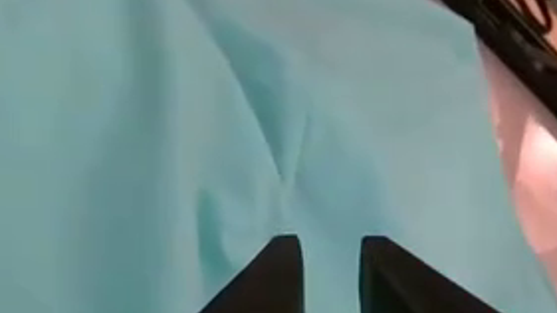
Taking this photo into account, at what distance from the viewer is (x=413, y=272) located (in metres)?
0.089

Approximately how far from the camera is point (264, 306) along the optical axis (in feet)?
0.255

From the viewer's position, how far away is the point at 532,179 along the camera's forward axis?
0.573m

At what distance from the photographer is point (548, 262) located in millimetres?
527

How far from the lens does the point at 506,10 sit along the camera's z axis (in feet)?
2.078

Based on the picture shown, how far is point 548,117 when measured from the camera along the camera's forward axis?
0.652 m

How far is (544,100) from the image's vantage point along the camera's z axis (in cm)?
65.3

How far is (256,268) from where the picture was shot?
0.091 metres
